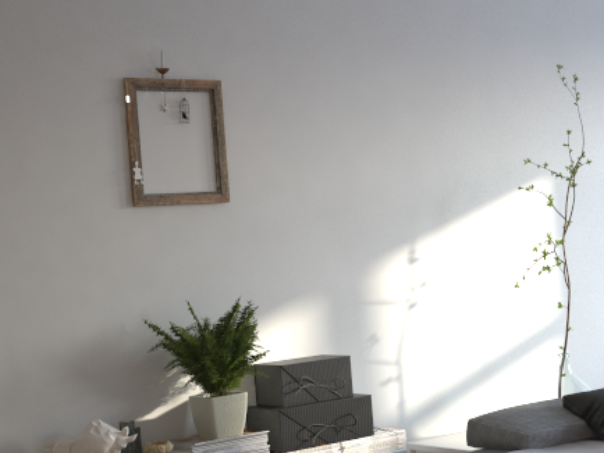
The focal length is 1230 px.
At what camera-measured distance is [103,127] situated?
179 inches

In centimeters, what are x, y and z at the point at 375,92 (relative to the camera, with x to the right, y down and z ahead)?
(31, -57, 521)

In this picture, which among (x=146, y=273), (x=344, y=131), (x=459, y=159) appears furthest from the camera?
(x=459, y=159)

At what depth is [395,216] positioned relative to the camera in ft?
17.1

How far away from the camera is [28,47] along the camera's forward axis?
14.5 feet

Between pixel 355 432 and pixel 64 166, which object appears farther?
pixel 355 432

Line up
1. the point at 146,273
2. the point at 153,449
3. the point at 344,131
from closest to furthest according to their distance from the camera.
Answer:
the point at 153,449 < the point at 146,273 < the point at 344,131

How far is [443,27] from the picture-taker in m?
5.43

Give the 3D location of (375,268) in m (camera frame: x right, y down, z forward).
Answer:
(0.31, 0.18, 5.15)

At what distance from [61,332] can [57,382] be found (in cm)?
17

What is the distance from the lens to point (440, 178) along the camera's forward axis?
5.37 metres

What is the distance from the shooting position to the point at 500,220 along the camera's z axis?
5.55 meters

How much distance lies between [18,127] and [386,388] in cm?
183

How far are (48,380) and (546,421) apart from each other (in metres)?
1.79

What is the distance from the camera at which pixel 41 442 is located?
4342mm

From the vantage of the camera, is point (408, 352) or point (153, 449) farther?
point (408, 352)

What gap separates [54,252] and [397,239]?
1495mm

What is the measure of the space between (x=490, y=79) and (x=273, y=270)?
1452mm

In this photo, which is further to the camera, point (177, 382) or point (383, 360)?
point (383, 360)

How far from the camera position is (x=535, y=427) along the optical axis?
4.46 metres

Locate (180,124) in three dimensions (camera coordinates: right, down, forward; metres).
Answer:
(-0.45, -0.38, 4.70)

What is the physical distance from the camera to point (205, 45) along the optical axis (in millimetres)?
4780

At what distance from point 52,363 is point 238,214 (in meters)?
0.91
